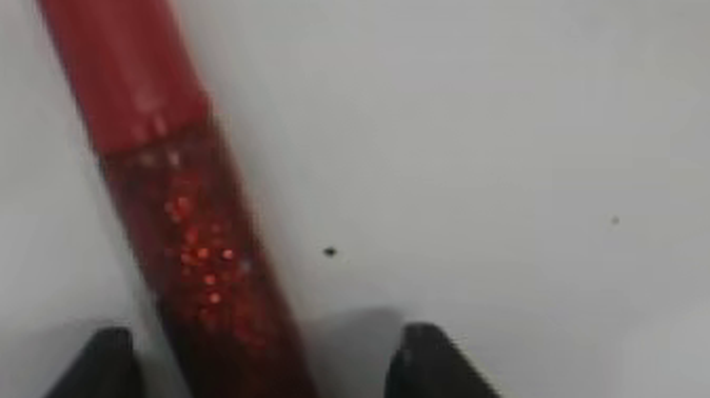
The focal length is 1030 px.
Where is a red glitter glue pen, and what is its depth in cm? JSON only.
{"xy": [171, 203], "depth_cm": 10.8}
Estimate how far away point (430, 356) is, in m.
0.107
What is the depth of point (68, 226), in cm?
11.9
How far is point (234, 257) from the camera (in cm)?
10.9
